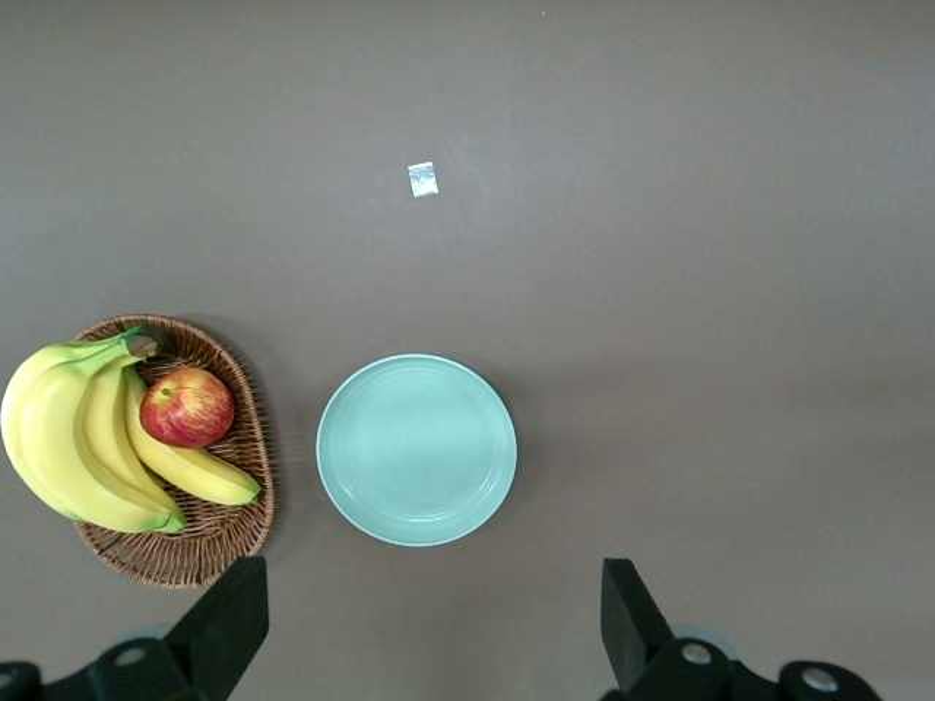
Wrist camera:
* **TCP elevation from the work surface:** 0.408 meters.
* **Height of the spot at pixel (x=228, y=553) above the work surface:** 0.020 meters.
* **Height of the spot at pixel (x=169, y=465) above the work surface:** 0.053 meters.
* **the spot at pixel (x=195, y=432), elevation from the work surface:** 0.073 meters.
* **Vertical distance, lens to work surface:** 0.560 meters.
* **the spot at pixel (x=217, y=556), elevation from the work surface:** 0.019 meters.
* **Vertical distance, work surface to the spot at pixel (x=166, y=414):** 0.079 meters.
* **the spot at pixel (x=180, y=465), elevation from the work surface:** 0.053 meters.
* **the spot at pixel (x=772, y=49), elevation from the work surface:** 0.000 meters.
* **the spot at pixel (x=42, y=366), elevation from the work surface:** 0.102 meters.
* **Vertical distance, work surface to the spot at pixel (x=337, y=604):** 0.000 meters.
